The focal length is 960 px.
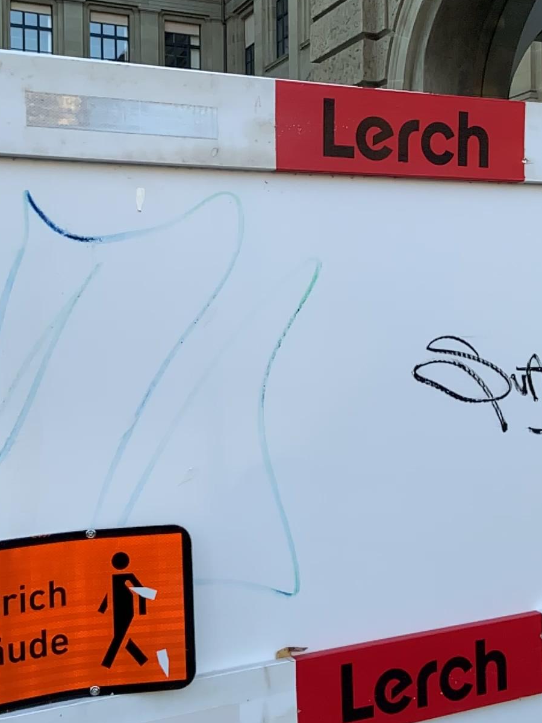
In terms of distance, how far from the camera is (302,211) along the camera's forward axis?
1.60 m

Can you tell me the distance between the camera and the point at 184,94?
1.49 m

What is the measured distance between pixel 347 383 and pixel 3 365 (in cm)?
58

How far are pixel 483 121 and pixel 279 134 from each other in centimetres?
40

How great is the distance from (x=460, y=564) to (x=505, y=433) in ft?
0.83

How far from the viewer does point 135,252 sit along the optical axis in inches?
58.3

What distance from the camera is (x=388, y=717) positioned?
5.54 ft

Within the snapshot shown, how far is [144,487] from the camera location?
4.90 feet

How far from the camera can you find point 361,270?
1668 mm

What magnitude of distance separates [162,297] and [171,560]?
0.40 m

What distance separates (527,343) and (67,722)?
1.04 m

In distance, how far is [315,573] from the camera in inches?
64.3

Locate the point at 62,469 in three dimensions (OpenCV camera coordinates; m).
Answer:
(-0.31, 0.16, 1.46)

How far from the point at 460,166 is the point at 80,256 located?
2.34 feet

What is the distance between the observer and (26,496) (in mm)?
1441

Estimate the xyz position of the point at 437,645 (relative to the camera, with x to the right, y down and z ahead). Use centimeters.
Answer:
(29, 50, 172)

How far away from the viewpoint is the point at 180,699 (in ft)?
4.98

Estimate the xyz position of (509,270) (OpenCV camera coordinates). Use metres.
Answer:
(0.45, -0.17, 1.81)
